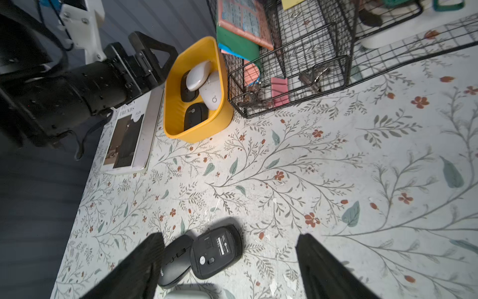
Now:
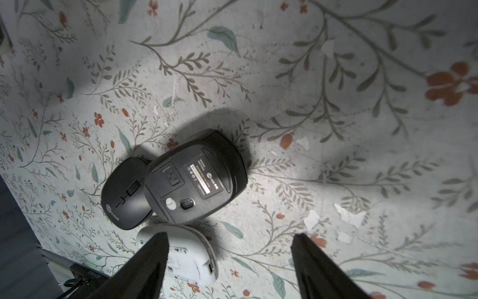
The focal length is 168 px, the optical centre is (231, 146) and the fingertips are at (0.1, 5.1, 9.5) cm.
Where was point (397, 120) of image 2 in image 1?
[299, 231]
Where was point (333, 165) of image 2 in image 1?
[280, 250]
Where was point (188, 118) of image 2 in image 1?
[220, 218]
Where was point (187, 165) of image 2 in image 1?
[216, 238]
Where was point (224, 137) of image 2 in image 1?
[235, 228]
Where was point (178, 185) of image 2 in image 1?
[210, 248]
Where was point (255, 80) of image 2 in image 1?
[250, 206]
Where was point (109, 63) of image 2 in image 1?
[191, 188]
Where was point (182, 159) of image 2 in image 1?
[215, 234]
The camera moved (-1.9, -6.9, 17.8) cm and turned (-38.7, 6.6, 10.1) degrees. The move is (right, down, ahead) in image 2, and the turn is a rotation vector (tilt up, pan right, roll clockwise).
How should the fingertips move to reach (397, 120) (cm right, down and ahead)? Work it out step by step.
Match in image 1: (299, 231)
Lens distortion: small
Without the rotation = (299, 231) rotated by (38.7, -6.6, -10.1) degrees = (276, 100)
Disparity in x = 276 − 397 = -121 px
Pixels from centre = 276 − 231 = 45 px
Depth = (focal length × move right − pixels from centre × move ahead) ÷ disparity = (168 × (-1.9) − 45 × 17.8) ÷ (-121) = (-319.2 − 801) ÷ (-121) = -1120.2 ÷ (-121) = 9.3 cm
Right of the camera = (x − centre x) × depth ÷ focal length = (397 − 231) × 9.3 ÷ 168 = 9.2 cm
Down from the camera = (y − centre y) × depth ÷ focal length = (120 − 146) × 9.3 ÷ 168 = -1.4 cm
Offset = (right, down, depth) − fingertips = (9.2, -1.4, 9.3) − (0.1, 5.1, 9.5) = (9.1, -6.5, -0.2) cm
Would closing now pinch that exact spot? no
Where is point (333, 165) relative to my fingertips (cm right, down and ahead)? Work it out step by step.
Match in image 1: (280, 250)
Lens distortion: small
Without the rotation = (280, 250) rotated by (38.7, -6.6, -10.1) degrees = (259, 118)
Disparity in x = 259 − 333 = -74 px
Pixels from centre = 259 − 231 = 28 px
Depth = (focal length × move right − pixels from centre × move ahead) ÷ disparity = (168 × (-1.9) − 28 × 17.8) ÷ (-74) = (-319.2 − 498.4) ÷ (-74) = -817.6 ÷ (-74) = 11.0 cm
Right of the camera = (x − centre x) × depth ÷ focal length = (333 − 231) × 11.0 ÷ 168 = 6.7 cm
Down from the camera = (y − centre y) × depth ÷ focal length = (165 − 146) × 11.0 ÷ 168 = 1.2 cm
Offset = (right, down, depth) − fingertips = (6.7, 1.2, 11.0) − (0.1, 5.1, 9.5) = (6.6, -3.9, 1.5) cm
Would closing now pinch that exact spot? no
